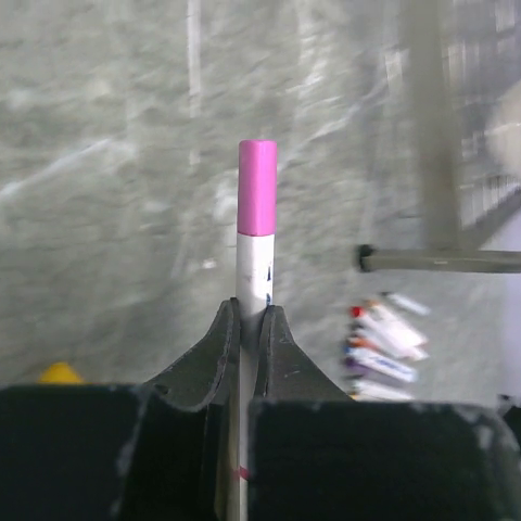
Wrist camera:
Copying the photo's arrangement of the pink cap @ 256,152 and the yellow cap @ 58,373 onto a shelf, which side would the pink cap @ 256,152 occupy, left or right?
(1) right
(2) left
1
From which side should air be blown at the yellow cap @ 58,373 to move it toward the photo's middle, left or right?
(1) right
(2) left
2
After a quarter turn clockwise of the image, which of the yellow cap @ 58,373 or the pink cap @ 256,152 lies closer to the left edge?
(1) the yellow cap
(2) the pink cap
1
